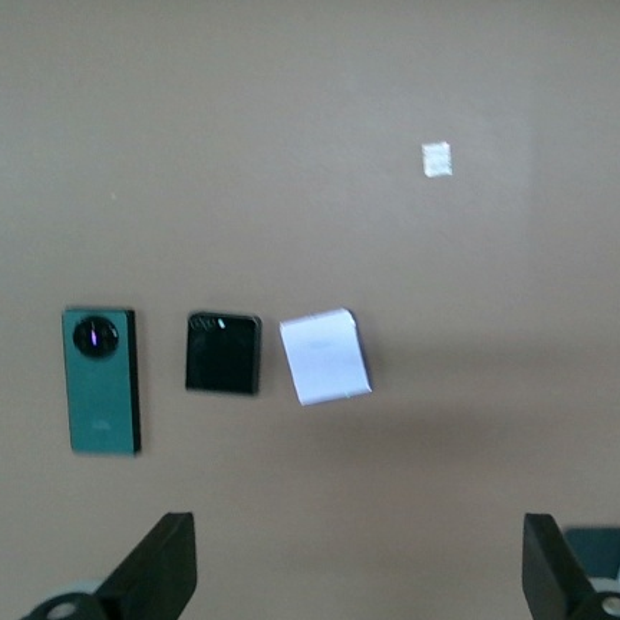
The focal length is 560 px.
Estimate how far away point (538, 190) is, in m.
0.539
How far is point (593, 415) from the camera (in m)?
0.572
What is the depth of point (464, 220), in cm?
54.6
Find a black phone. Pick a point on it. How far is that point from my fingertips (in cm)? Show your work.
Where the fingertips would meet: pixel (359, 526), depth ≈ 16.4 cm
Black phone: pixel (223, 342), depth ≈ 55.9 cm
Ahead = object depth − fingertip depth = 55.9 − 16.4 = 39.5 cm
Right of the fingertips ≈ -16.2 cm
Down from the fingertips ≈ -3.6 cm
Distance = √(ahead² + right² + down²) = √(39.5² + (-16.2)² + (-3.6)²) = 42.8 cm
